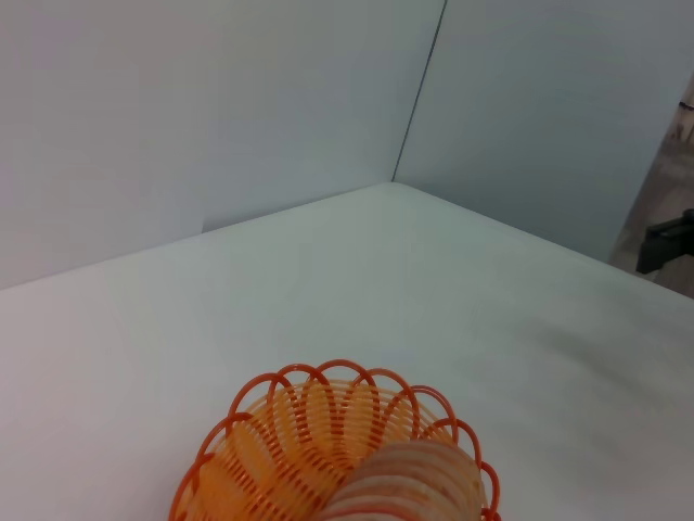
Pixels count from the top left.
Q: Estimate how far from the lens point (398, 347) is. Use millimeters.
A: ~503 mm.
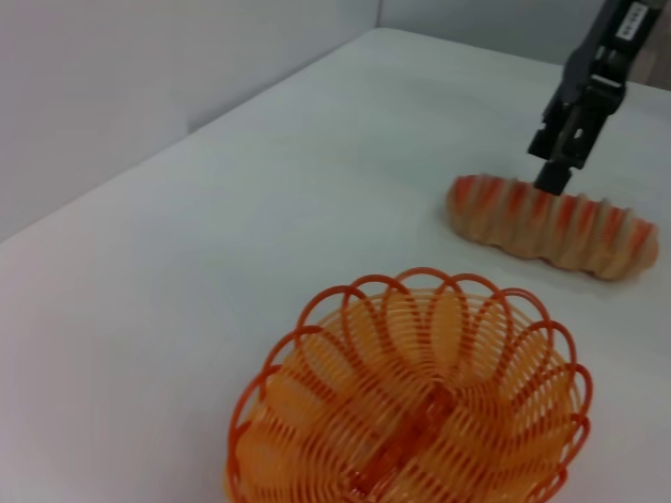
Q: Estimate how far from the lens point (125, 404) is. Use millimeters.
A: ~318 mm.
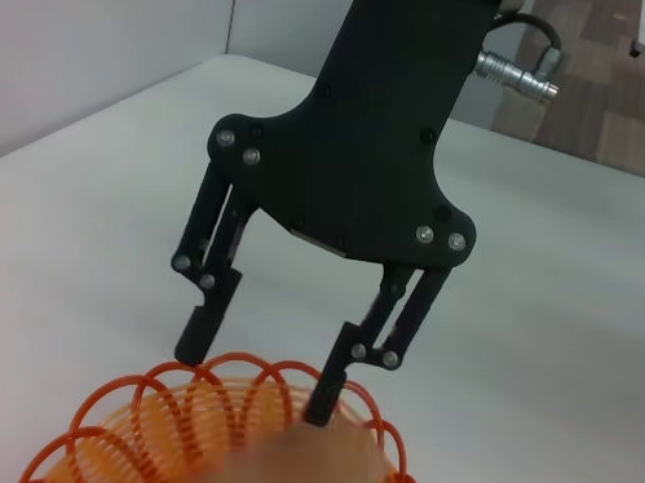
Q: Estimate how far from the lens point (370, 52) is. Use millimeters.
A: ~210 mm.
